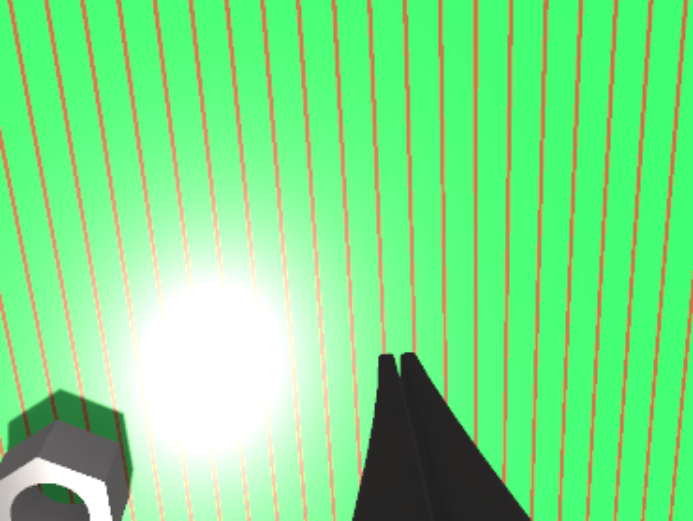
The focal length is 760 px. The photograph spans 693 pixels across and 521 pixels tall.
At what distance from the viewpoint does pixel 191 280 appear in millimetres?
202

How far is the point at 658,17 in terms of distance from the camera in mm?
182

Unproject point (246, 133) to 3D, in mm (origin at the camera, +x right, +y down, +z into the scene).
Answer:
(-25, -32, 188)

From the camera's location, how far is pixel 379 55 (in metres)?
0.182

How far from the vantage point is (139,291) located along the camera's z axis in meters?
0.203

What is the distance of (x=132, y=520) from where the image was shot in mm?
231

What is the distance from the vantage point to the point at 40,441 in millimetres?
209

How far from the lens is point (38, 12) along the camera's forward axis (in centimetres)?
17.4

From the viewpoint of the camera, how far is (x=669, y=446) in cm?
23.0

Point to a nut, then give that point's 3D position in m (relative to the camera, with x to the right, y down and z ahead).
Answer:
(47,518), at (-0.085, 0.072, 0.220)

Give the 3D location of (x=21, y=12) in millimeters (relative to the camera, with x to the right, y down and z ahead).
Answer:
(-77, -58, 173)
